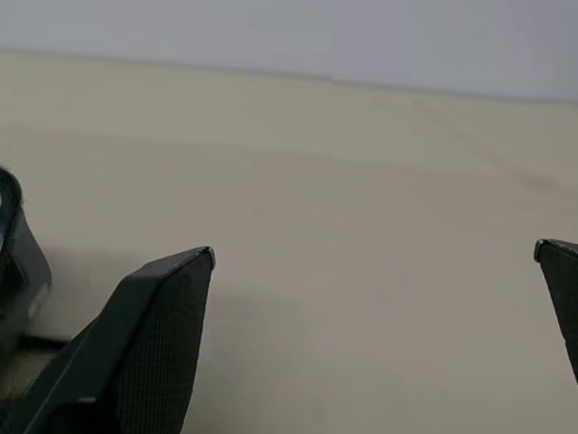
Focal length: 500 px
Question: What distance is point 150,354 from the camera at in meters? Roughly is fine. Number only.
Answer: 0.07

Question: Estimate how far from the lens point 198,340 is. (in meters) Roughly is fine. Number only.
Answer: 0.10

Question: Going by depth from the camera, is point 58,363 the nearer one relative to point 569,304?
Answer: yes

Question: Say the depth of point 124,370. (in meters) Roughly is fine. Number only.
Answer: 0.06

